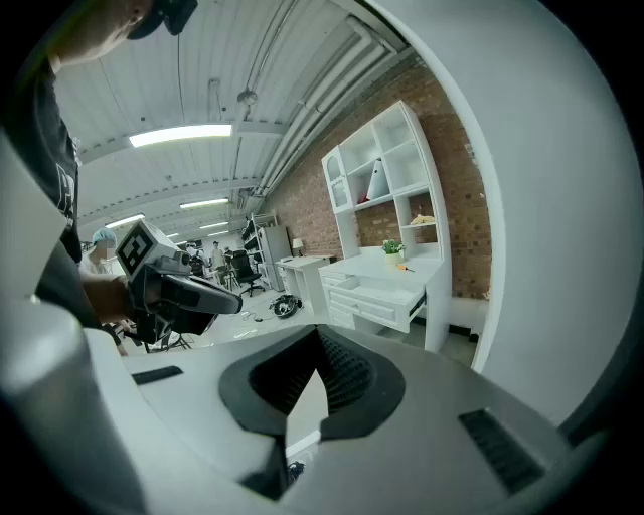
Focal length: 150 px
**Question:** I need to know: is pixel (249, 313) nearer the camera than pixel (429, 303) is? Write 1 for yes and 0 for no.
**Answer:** 0

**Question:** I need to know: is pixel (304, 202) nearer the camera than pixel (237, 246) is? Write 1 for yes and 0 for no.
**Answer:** 1

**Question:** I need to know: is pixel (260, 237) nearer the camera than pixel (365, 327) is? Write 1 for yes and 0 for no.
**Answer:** 0

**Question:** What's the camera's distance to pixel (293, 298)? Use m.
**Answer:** 2.50

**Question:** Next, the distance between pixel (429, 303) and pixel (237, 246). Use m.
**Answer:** 5.27

